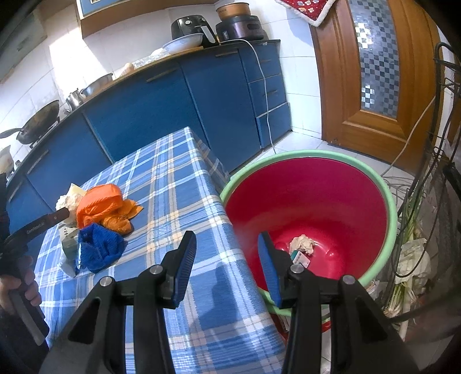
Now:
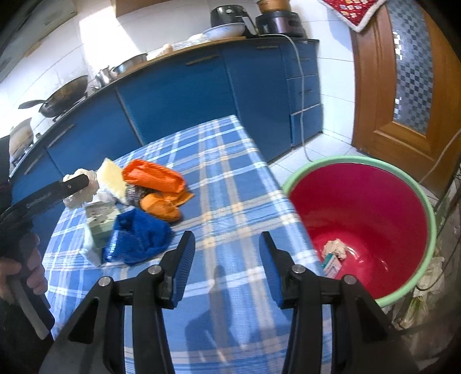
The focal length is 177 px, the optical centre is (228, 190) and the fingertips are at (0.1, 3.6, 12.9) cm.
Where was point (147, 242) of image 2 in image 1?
[104, 251]
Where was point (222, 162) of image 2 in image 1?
[169, 174]
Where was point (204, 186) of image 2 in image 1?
[151, 198]
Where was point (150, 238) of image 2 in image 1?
[106, 247]
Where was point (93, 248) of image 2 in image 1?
[66, 260]
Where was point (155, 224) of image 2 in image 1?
[108, 235]
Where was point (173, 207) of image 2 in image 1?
[125, 220]
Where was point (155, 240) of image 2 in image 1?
[110, 249]
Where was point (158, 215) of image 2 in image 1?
[113, 229]
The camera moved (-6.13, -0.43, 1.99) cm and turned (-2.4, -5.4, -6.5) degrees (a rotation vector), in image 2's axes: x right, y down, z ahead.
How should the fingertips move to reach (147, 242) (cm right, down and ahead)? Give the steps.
Same point in image 1: (104, 251)
Lens distortion: too large to triangulate
Estimated depth ≈ 17.6 cm
Right of the camera ≈ -8.9 cm
Down from the camera ≈ 5.7 cm
From the fingertips = (right, down, depth) − fingertips = (-8.9, 5.7, 17.6) − (0.1, 3.6, 12.9) = (-9.0, 2.1, 4.7) cm
Between the fingers? no
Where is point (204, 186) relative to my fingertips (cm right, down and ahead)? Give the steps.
Same point in image 1: (151, 198)
Lens distortion: too large to triangulate
Estimated depth ≈ 25.2 cm
Right of the camera = (x − centre x) × depth / focal length = (204 − 228) × 25.2 / 177 = -3.4 cm
Down from the camera = (y − centre y) × depth / focal length = (186 − 190) × 25.2 / 177 = -0.6 cm
From the fingertips = (right, down, depth) − fingertips = (-3.4, -0.6, 25.2) − (0.1, 3.6, 12.9) = (-3.5, -4.2, 12.3) cm
Between the fingers? no
